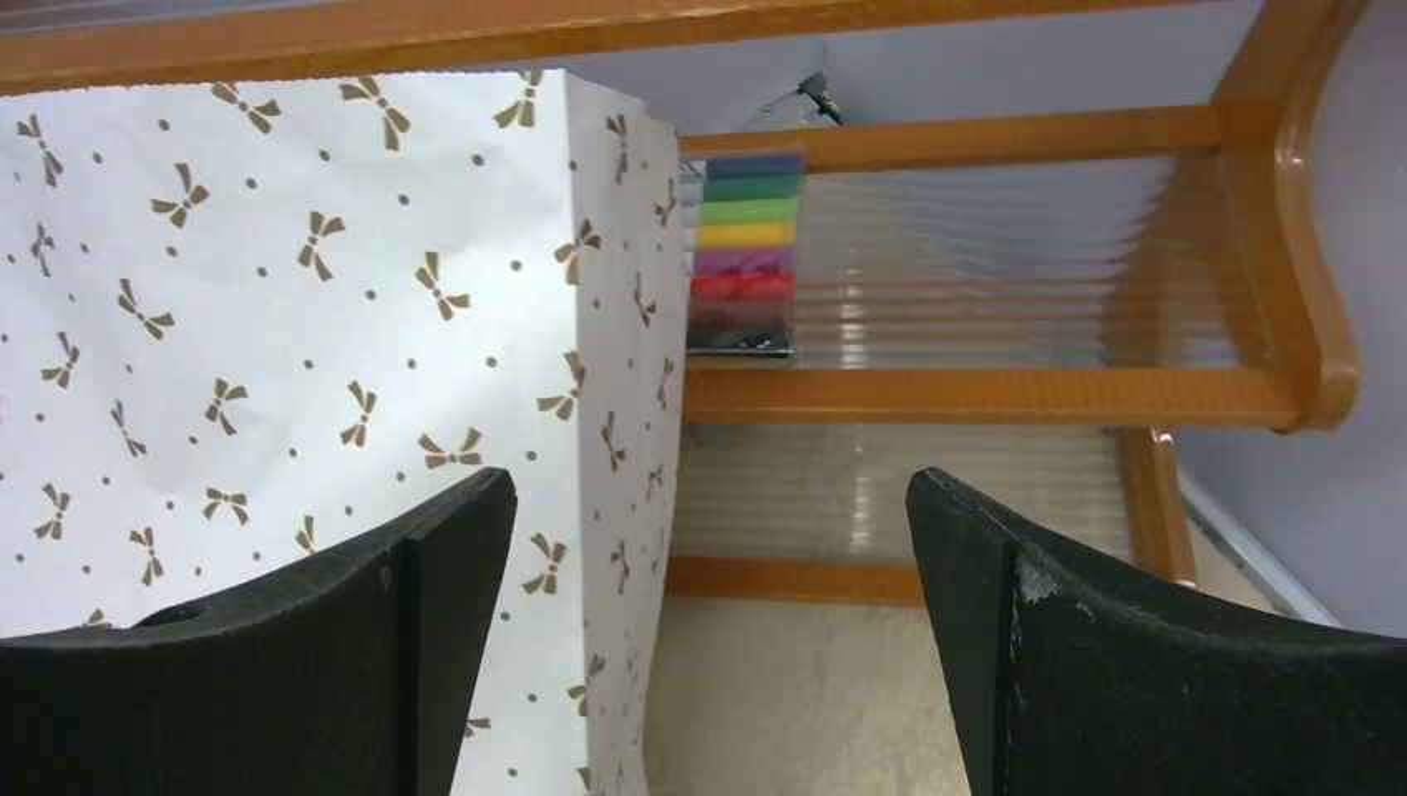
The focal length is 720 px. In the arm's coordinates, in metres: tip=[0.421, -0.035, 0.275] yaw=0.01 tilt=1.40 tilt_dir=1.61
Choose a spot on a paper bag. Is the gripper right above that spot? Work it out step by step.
Paper bag: pixel (344, 294)
Spot straight below the gripper: (812, 670)
Error right in the image ≈ -0.095 m
Error up in the image ≈ 0.058 m
Image right, in the arm's axes = (cos(yaw), sin(yaw)) = (cos(0.01), sin(0.01)) = (1.000, 0.010)
Image up, in the arm's axes = (-sin(yaw), cos(yaw)) = (-0.010, 1.000)
Move = error right × image right + error up × image up = -0.095 × (1.000, 0.010) + 0.058 × (-0.010, 1.000) = (-0.096, 0.057) m
New position = tip + move = (0.421, -0.035) + (-0.096, 0.057) = (0.325, 0.022) m
Length of the move = √((-0.096)² + 0.057²) = 0.112 m
Lined up (within 0.02 m)? 0.112 ≥ 0.02, so no
